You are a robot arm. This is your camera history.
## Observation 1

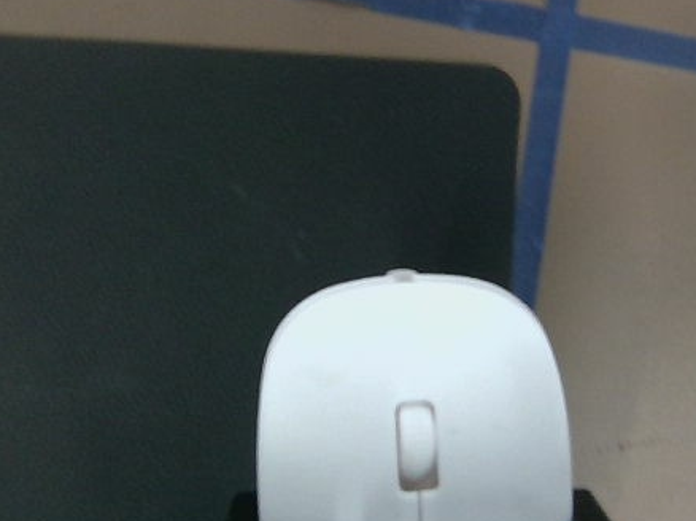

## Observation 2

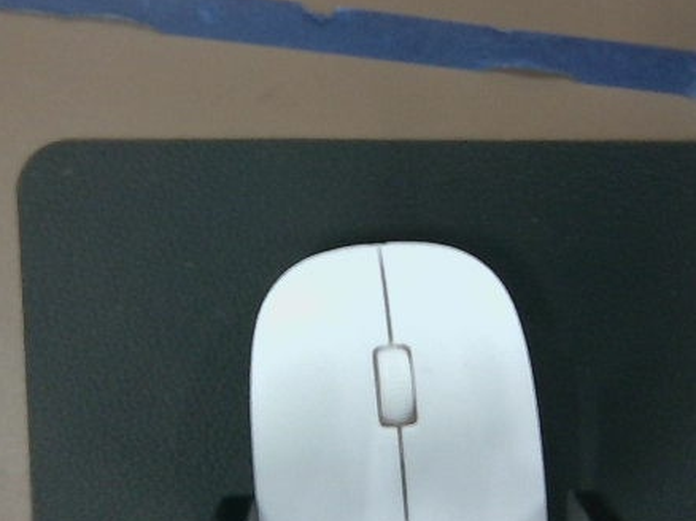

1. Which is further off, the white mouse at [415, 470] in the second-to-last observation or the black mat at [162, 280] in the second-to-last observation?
Probably the black mat.
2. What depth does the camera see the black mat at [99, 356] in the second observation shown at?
Approximately 6.4 inches.
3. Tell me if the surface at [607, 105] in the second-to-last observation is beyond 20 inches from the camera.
no
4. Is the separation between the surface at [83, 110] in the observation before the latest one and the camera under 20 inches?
yes
